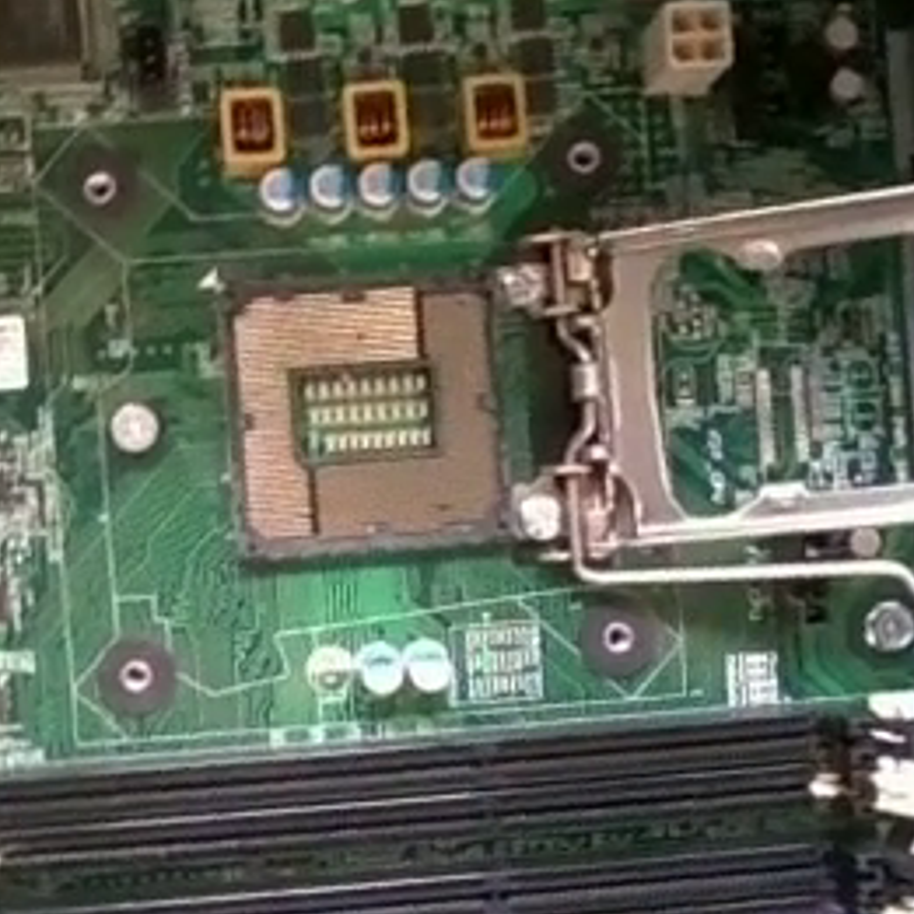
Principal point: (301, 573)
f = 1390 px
> What is the 3D position of the square chip socket relative to the camera, given as x, y, z in centimeters with axes x right, y down, z forward?
(1.0, -2.5, 21.4)
